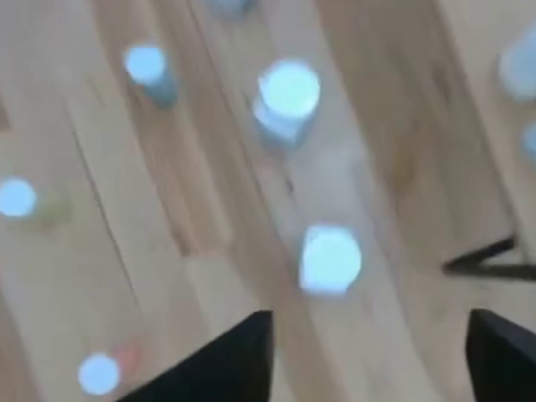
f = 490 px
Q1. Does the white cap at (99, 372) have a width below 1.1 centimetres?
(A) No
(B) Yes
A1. (A)

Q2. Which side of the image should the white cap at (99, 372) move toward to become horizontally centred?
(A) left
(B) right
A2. (B)

